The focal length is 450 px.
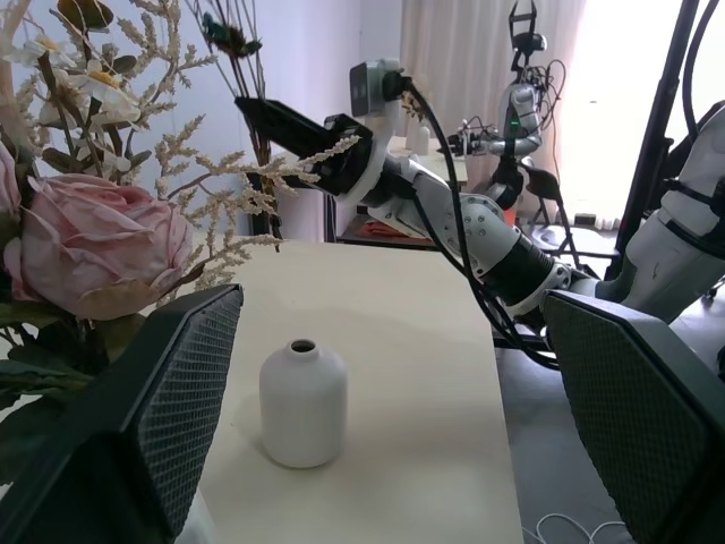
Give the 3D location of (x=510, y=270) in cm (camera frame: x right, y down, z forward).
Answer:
(13.5, -0.4, 40.0)

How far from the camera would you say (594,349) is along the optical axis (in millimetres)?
81

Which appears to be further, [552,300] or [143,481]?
[552,300]

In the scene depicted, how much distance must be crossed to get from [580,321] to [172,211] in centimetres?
12.1

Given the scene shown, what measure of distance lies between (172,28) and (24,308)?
0.389 ft

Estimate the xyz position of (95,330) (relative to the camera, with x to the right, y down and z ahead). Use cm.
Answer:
(-8.7, 1.8, 14.8)

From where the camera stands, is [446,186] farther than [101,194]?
Yes

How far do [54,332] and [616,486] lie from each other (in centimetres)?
15.8

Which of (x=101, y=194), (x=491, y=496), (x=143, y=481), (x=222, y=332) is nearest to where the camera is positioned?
(x=143, y=481)

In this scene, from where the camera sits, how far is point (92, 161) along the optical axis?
156mm

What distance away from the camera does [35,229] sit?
121mm

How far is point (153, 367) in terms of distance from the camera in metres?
0.064

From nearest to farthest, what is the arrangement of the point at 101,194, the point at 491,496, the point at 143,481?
the point at 143,481, the point at 101,194, the point at 491,496

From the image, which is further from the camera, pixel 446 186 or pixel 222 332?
pixel 446 186

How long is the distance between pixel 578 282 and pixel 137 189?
1.279 feet

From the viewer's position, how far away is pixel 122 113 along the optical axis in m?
0.152

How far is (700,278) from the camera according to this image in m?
0.331

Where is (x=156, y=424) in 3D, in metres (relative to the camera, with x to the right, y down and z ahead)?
(-0.028, 0.021, 0.062)

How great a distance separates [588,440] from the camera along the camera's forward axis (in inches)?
3.25

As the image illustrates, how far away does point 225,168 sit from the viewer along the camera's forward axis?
0.172 metres

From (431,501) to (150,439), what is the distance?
338 mm

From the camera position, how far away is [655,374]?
6.5 centimetres
